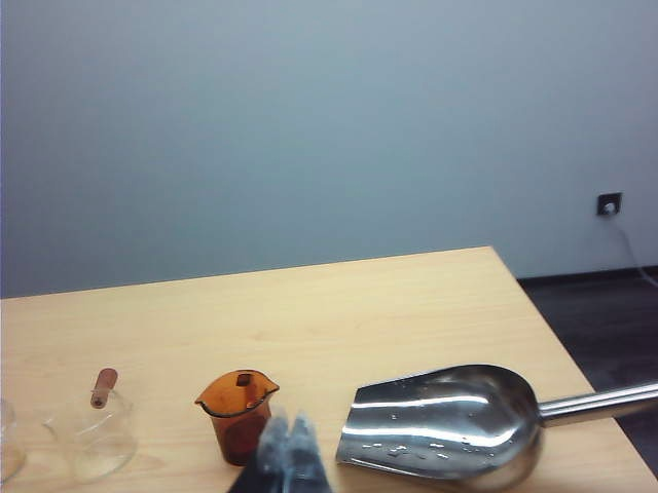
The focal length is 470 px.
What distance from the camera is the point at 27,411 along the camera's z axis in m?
0.514

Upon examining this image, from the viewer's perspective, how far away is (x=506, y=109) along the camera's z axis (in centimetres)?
172.4

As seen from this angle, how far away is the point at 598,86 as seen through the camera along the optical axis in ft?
5.578

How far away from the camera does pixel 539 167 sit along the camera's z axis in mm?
1825

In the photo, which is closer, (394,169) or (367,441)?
(367,441)

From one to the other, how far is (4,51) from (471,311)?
173.5cm

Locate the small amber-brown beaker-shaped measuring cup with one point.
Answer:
[239, 413]

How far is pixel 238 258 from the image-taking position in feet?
6.247

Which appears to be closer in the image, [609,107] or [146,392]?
[146,392]

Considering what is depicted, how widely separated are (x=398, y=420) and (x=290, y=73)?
143.3 cm

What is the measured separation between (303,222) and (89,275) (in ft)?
2.966

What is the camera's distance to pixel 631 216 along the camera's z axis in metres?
1.917

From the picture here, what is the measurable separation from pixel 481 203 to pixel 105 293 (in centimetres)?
149.5

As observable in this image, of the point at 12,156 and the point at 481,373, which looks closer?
the point at 481,373

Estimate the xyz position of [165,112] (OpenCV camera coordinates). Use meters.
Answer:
(-0.594, -0.464, 1.642)

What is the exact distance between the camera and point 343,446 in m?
0.404

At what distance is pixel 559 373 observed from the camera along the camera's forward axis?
46.5 centimetres

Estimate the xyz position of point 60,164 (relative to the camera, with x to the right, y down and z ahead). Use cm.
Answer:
(-100.0, -29.2, 171.0)
